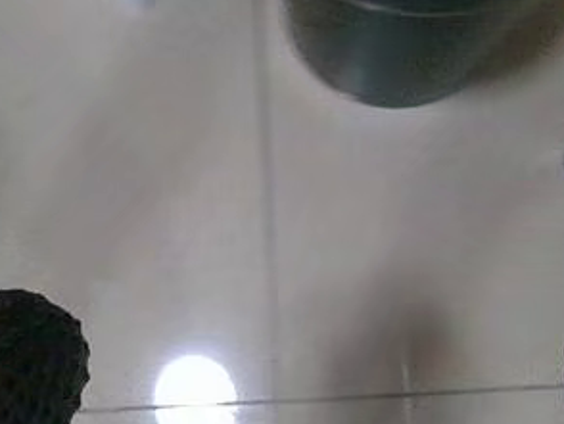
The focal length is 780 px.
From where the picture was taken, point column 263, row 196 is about 67.6 cm away.
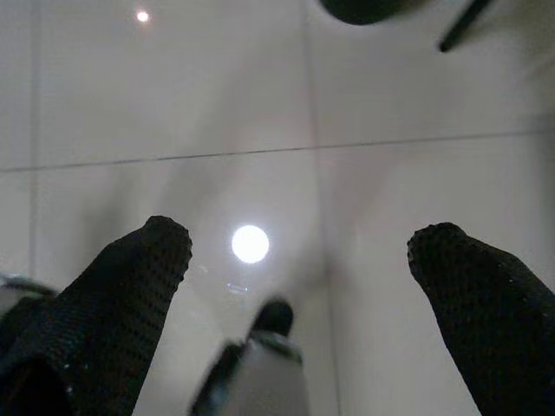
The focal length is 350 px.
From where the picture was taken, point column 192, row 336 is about 62.9 cm away.
